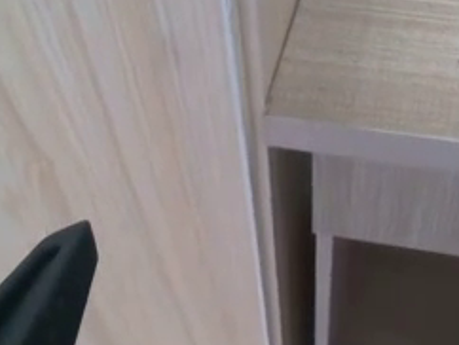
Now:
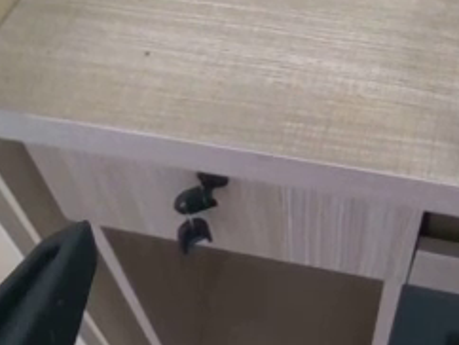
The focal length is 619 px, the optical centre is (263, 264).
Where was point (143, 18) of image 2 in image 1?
[440, 24]
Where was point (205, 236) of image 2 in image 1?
out of view
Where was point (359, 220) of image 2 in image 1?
out of view
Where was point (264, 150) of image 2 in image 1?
out of view
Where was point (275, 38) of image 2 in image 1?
out of view
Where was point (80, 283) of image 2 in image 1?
on the gripper
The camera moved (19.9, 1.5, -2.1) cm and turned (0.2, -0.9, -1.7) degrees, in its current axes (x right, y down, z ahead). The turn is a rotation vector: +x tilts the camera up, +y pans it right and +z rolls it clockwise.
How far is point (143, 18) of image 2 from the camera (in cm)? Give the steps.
Same point in image 1: (440, 24)
Lens distortion: small
Corrected for the turn = (440, 24) rotated by (-0.2, 0.9, 1.7) degrees = (457, 31)
Parallax in x = 457 - 143 = 314 px
Pixels from centre = 457 - 263 = 194 px
Depth = (focal length × move right - pixels from centre × move ahead) / parallax = (619 × 19.9 - 194 × (-2.1)) / 314 = (12318.1 - (-407.4)) / 314 = 12725.5 / 314 = 40.5 cm
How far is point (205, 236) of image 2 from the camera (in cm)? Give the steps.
Same point in image 1: out of view, so can't triangulate
Depth ≈ 40.9 cm
